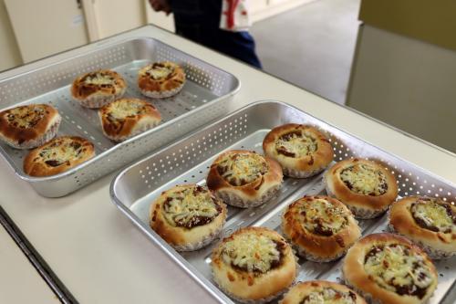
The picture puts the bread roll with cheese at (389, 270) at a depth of 60 cm.
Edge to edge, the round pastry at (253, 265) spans 8 cm.
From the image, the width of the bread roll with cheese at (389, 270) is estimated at 9 cm.
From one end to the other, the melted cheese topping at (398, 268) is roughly 7 cm.
